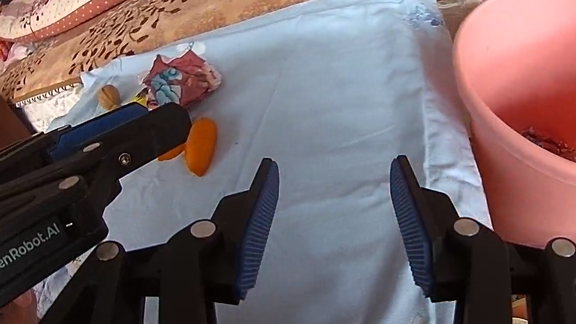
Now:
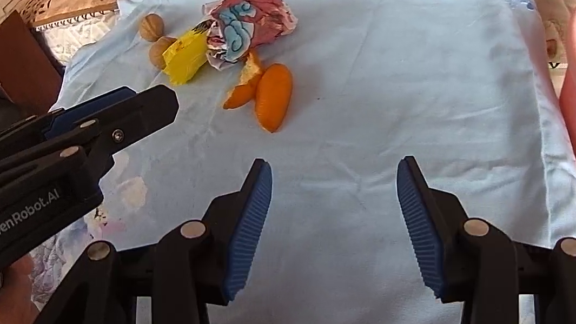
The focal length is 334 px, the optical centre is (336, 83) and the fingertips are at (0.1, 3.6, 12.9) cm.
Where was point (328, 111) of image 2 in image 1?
[245, 152]
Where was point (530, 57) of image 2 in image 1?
[424, 74]
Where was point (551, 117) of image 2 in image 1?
[442, 128]
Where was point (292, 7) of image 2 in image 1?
[216, 65]
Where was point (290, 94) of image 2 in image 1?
[214, 142]
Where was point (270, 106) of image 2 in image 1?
[197, 155]
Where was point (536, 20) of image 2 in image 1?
[442, 35]
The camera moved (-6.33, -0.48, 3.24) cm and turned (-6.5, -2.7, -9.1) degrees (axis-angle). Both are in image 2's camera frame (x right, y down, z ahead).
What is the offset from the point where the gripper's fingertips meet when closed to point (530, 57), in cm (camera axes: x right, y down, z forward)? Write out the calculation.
Match in image 1: (424, 74)
Lens distortion: too large to triangulate
Depth ≈ 22.3 cm
Right of the camera ≈ 14.8 cm
Down from the camera ≈ -1.9 cm
Offset = (right, down, depth) - fingertips = (14.8, -1.9, 22.3) - (0.1, 3.6, 12.9) = (14.7, -5.5, 9.4) cm
Between the fingers? no
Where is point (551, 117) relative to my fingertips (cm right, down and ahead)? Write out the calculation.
Match in image 1: (442, 128)
Lens distortion: too large to triangulate
Depth ≈ 18.6 cm
Right of the camera ≈ 14.2 cm
Down from the camera ≈ 2.3 cm
Offset = (right, down, depth) - fingertips = (14.2, 2.3, 18.6) - (0.1, 3.6, 12.9) = (14.1, -1.3, 5.7) cm
Between the fingers? no
